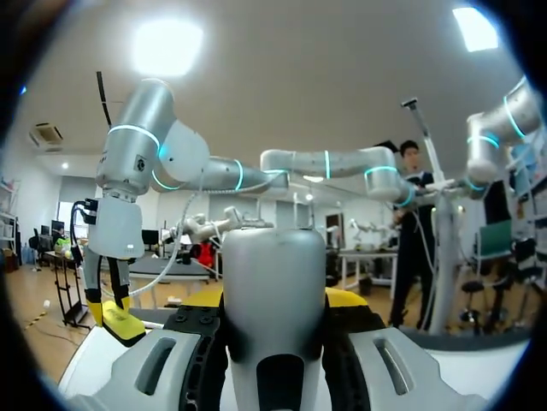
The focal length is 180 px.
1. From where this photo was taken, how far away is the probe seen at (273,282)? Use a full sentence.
The range from the camera to the probe seen at (273,282) is 0.2 ft.
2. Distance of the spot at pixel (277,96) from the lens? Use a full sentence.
The spot at pixel (277,96) has a depth from the camera of 6.2 ft.
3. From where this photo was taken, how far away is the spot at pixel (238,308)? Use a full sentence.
Looking through the camera, the spot at pixel (238,308) is about 0.2 ft away.
